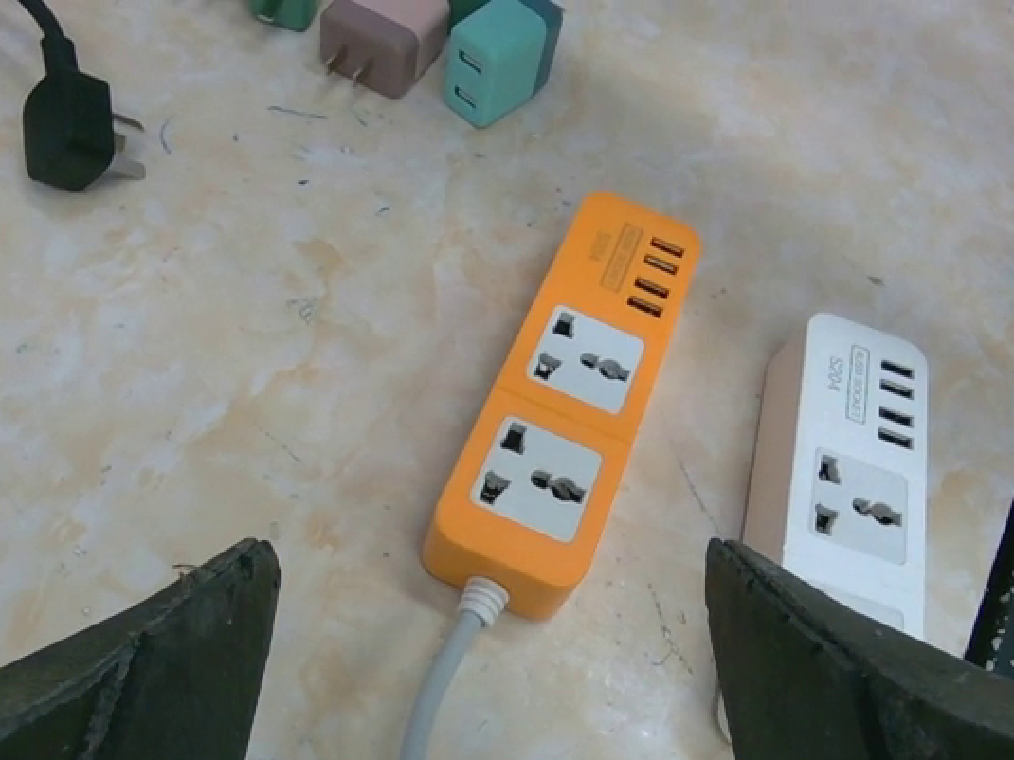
The true width of the orange socket strip is 48 millimetres.
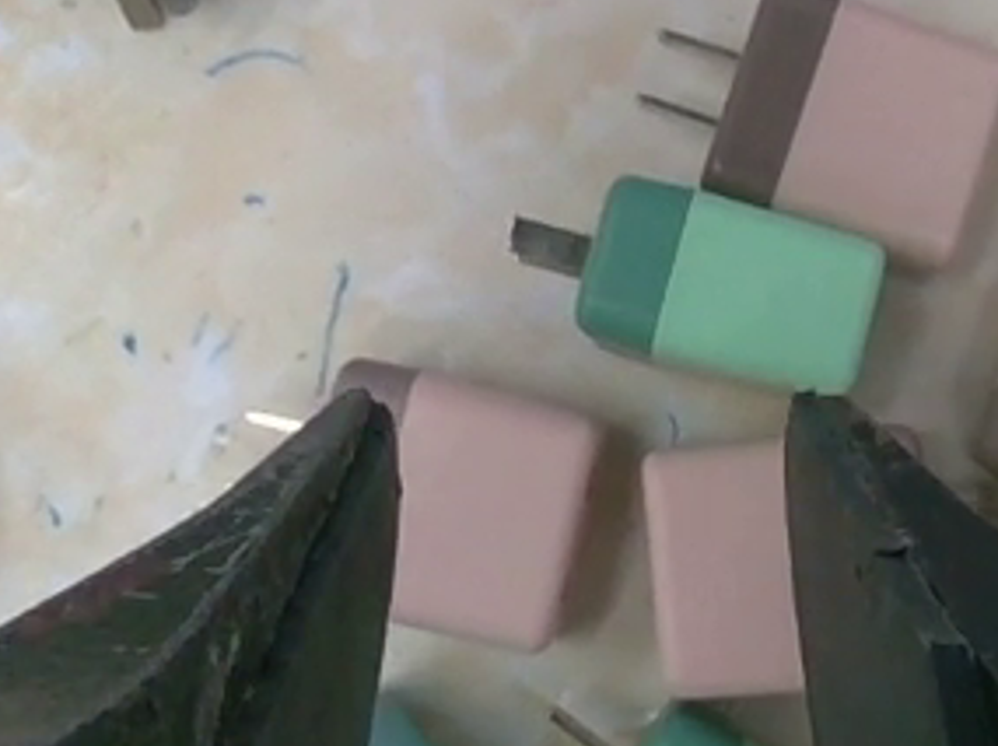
The true width of the plug at (730, 292) is 27 millimetres.
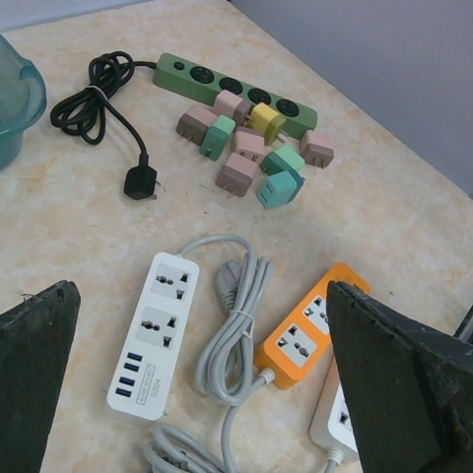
The true width of the socket at (143, 374) is 48 millimetres.
